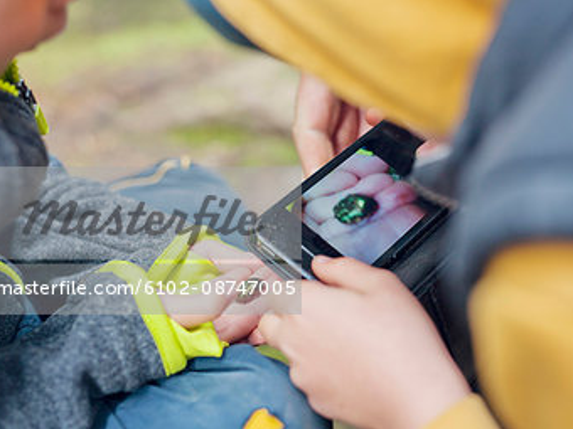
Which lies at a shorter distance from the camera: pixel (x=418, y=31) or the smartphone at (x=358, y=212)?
pixel (x=418, y=31)
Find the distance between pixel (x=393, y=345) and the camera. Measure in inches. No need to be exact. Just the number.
21
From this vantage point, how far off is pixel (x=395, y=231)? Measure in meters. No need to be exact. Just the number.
0.59
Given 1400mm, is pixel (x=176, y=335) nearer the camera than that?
Yes.
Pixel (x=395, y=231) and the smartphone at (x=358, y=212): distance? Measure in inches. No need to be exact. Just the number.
1
